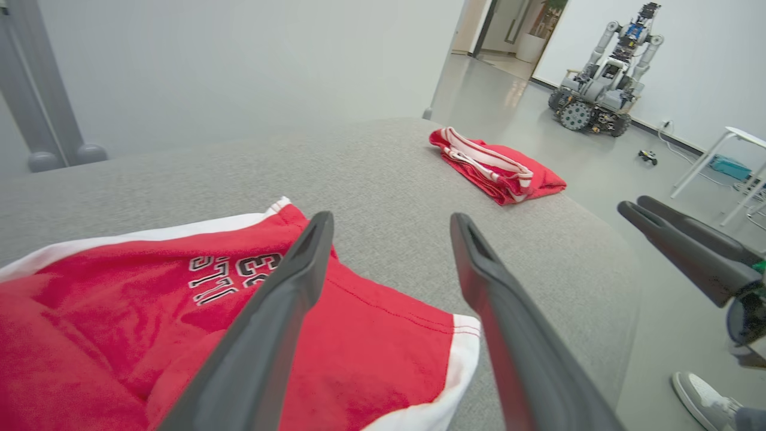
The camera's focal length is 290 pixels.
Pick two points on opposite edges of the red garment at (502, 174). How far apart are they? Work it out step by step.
Actual span ~ 19.5 cm
Edge pixels: (430, 136), (543, 196)
Span in the image = sqrt((543 - 430)**2 + (196 - 136)**2) = 128 px
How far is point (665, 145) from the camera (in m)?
2.782
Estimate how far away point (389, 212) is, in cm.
31.5
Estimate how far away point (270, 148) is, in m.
0.373
